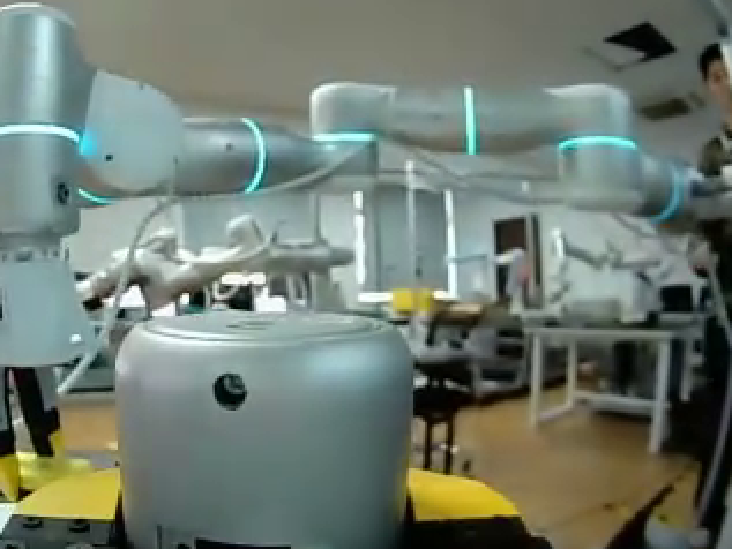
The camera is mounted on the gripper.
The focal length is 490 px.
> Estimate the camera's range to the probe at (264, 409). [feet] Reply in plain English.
0.2ft, roughly.
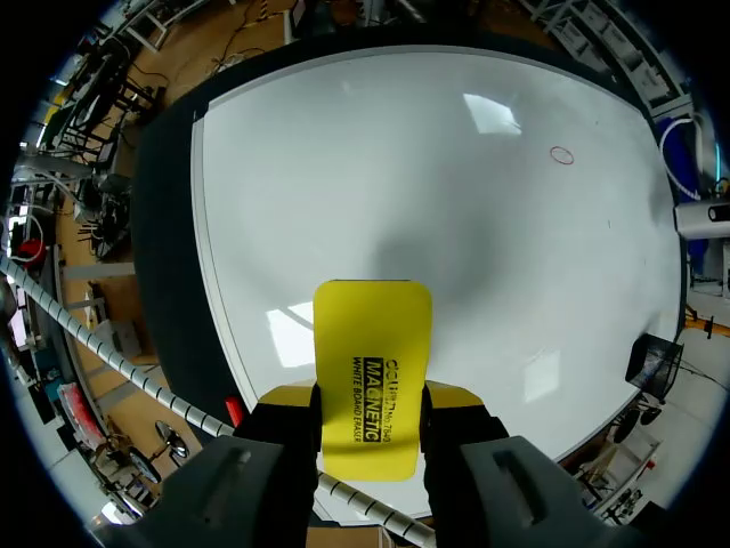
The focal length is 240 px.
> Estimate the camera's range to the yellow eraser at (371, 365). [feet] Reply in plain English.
0.3ft, roughly.
